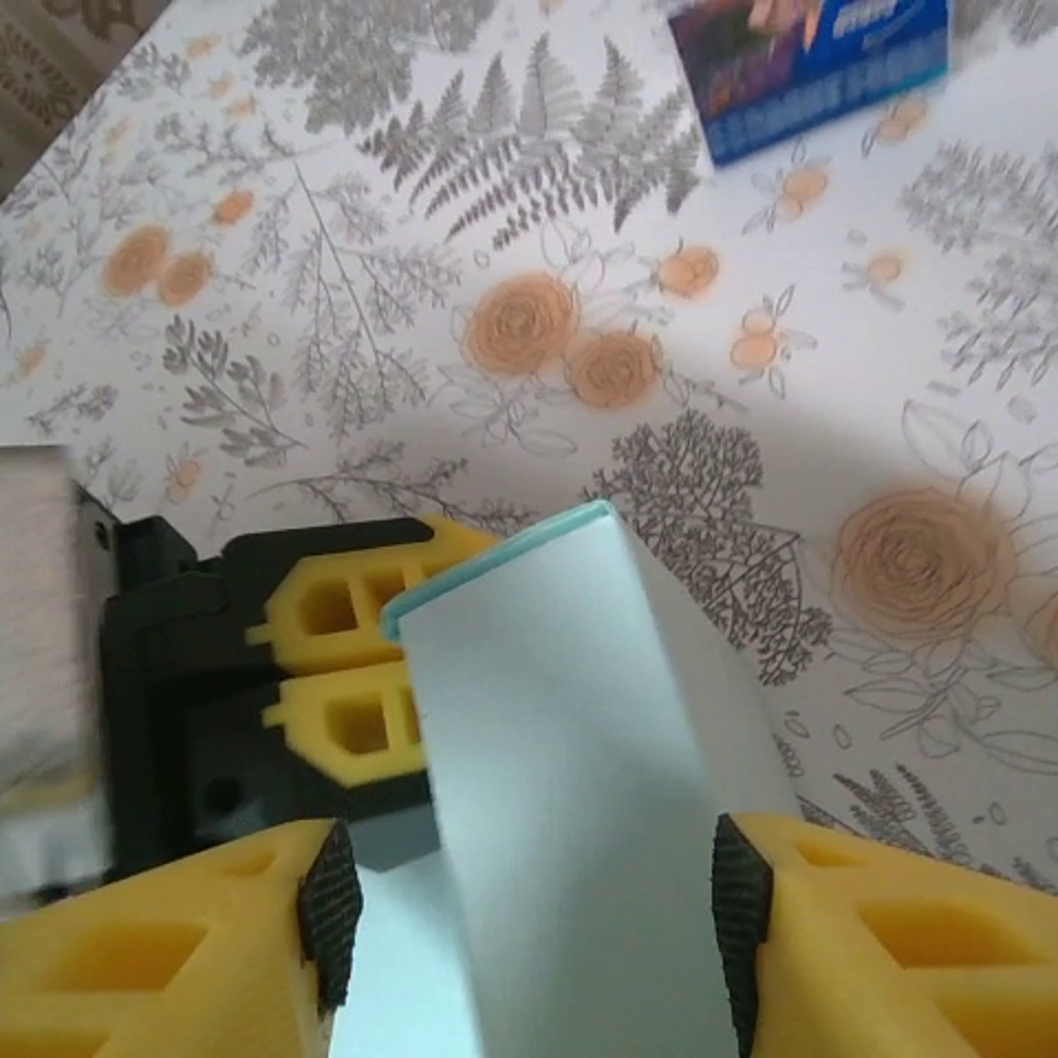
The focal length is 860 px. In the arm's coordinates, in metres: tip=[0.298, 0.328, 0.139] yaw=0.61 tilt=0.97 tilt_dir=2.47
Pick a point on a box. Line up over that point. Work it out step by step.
Box: at (574, 816)
Going straight down, the gripper lands at: (593, 872)
Offset right in the picture: about -0.003 m
Offset up in the picture: about 0.007 m
Picture right, in the arm's axes = (cos(yaw), sin(yaw)) = (cos(0.61), sin(0.61)) = (0.820, 0.573)
Picture up, in the arm's axes = (-sin(yaw), cos(yaw)) = (-0.573, 0.820)
Move = offset right * picture right + offset up * picture up = -0.003 * (0.820, 0.573) + 0.007 * (-0.573, 0.820) = (-0.006, 0.004) m
Target = tip + move = (0.298, 0.328) + (-0.006, 0.004) = (0.292, 0.332) m
Length of the move = sqrt((-0.006)^2 + 0.004^2) = 0.007 m
Lined up already (within 0.02 m)? 0.007 < 0.02, so yes
